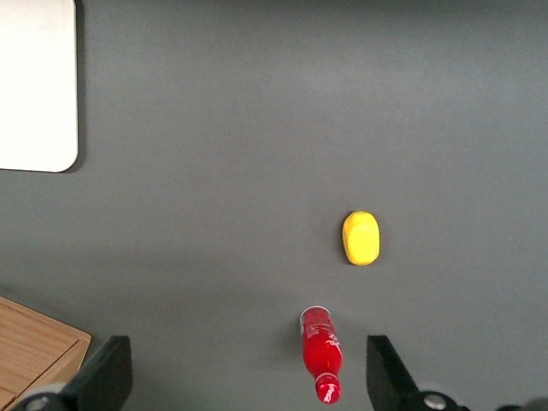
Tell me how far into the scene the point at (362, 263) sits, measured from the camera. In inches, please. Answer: Roughly 23.1 inches.
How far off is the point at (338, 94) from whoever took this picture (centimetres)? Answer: 57.9 centimetres, roughly.
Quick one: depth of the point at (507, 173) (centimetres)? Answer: Estimated at 59.8 centimetres.
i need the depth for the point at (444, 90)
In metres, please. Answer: Maybe 0.578 metres.
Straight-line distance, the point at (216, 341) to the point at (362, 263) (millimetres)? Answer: It's about 267 millimetres.
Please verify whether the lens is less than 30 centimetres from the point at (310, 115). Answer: nope
